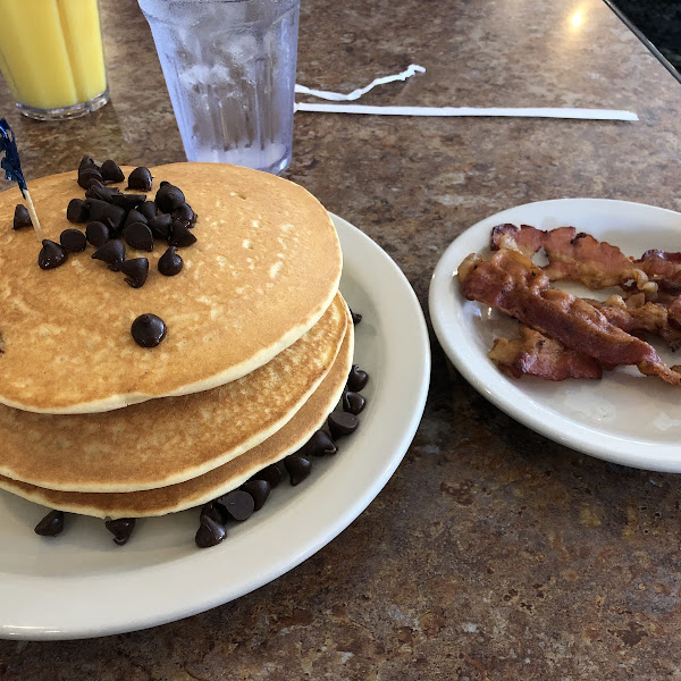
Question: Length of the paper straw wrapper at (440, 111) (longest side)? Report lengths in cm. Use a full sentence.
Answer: Lengthwise, the paper straw wrapper at (440, 111) comes in at around 19.1 centimetres.

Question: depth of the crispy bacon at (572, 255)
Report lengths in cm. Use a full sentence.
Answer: Relative to the camera, the crispy bacon at (572, 255) sits at a depth of 41.9 centimetres.

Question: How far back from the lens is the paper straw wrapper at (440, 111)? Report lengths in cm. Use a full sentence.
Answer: The estimated depth of the paper straw wrapper at (440, 111) from the camera is 54.4 centimetres.

